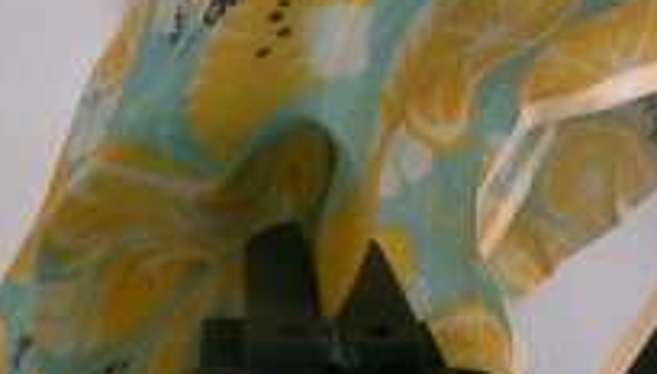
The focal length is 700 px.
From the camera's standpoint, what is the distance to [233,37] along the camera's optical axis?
9.1cm

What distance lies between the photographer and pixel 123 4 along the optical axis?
33.4 centimetres

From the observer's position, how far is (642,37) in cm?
19.0

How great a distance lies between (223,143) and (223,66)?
1.1 cm

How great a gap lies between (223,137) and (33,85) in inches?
9.73

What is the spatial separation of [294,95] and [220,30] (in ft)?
0.043

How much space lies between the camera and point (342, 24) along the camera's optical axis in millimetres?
96

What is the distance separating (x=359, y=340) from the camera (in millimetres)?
79

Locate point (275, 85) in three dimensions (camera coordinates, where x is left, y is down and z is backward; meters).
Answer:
(0.007, -0.013, -0.090)

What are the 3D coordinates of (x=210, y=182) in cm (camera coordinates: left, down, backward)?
(1.7, -0.1, -10.2)

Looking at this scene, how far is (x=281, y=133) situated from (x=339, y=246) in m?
0.017

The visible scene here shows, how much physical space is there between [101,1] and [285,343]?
293 mm

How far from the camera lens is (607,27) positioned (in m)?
0.188

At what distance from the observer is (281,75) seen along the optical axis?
0.295 ft

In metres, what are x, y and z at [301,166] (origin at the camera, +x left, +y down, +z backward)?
(0.004, -0.003, -0.098)

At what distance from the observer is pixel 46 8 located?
320mm

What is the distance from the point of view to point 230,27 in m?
0.091
